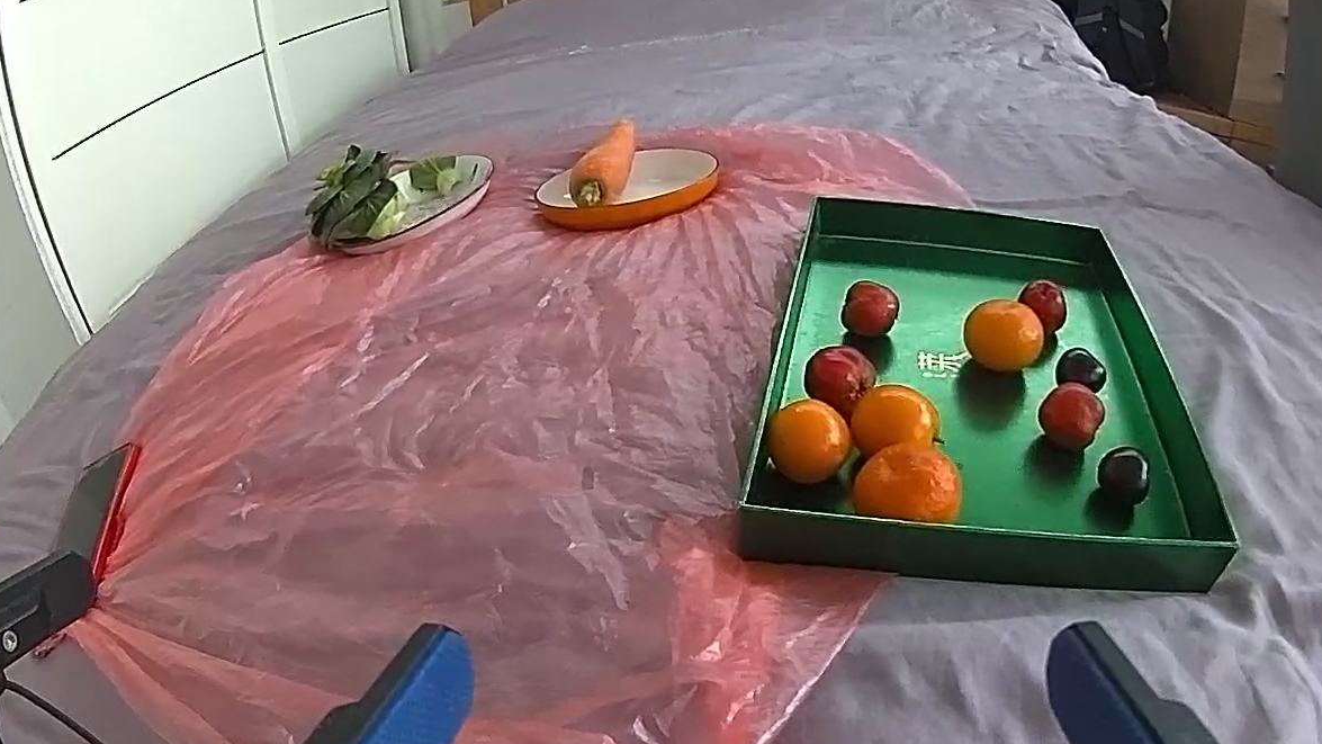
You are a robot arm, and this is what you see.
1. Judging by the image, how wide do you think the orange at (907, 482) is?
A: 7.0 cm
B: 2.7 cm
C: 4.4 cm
C
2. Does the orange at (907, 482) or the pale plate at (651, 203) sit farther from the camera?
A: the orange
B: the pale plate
B
